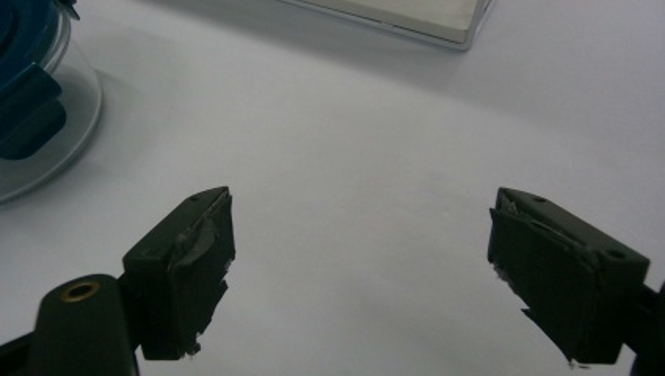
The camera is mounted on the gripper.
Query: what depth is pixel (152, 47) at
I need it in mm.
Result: 264 mm.
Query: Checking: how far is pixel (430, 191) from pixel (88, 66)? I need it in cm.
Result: 25 cm.
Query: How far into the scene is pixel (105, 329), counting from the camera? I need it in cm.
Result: 5 cm.
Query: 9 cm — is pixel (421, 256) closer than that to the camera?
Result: Nope.
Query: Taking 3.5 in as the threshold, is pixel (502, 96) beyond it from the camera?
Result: Yep.
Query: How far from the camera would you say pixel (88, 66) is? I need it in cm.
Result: 24 cm.
